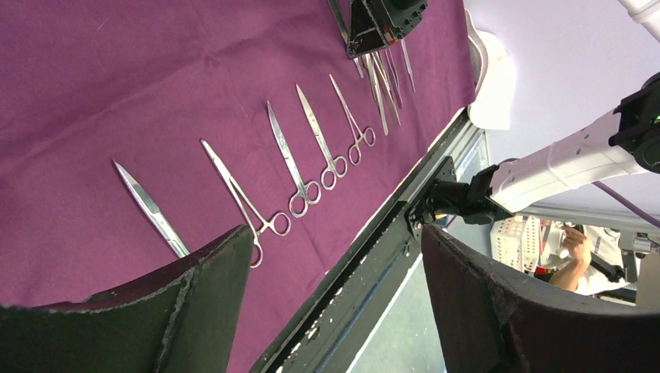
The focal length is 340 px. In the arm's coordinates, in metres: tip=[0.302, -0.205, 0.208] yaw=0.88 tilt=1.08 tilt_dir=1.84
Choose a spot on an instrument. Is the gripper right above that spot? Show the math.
Instrument: at (147, 205)
Where the gripper would land: (165, 199)
Offset right in the picture ≈ -0.014 m
Offset up in the picture ≈ -0.004 m
Picture right, in the arm's axes = (cos(yaw), sin(yaw)) = (cos(0.88), sin(0.88)) = (0.637, 0.771)
Picture up, in the arm's axes = (-sin(yaw), cos(yaw)) = (-0.771, 0.637)
Move = offset right × picture right + offset up × picture up = -0.014 × (0.637, 0.771) + (-0.004) × (-0.771, 0.637) = (-0.006, -0.013) m
Target = tip + move = (0.302, -0.205) + (-0.006, -0.013) = (0.296, -0.218) m
Distance to move = √((-0.006)² + (-0.013)²) = 0.014 m
Lined up (within 0.02 m)? 0.014 < 0.02, so yes
